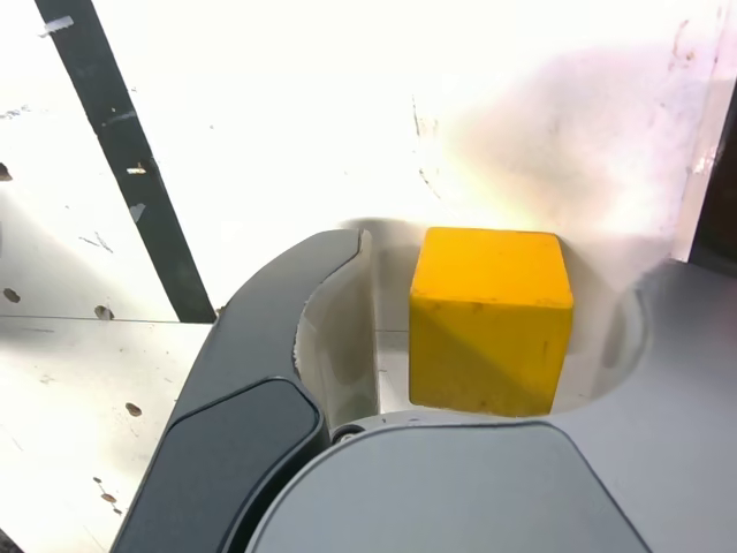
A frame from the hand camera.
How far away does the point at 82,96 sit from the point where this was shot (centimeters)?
15 cm

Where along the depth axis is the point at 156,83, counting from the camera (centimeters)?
14 cm

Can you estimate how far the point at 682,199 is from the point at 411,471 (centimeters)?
12 cm

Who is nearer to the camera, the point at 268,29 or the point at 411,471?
The point at 411,471

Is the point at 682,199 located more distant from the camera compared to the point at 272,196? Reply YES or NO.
NO

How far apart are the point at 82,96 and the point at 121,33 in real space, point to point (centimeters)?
3 cm

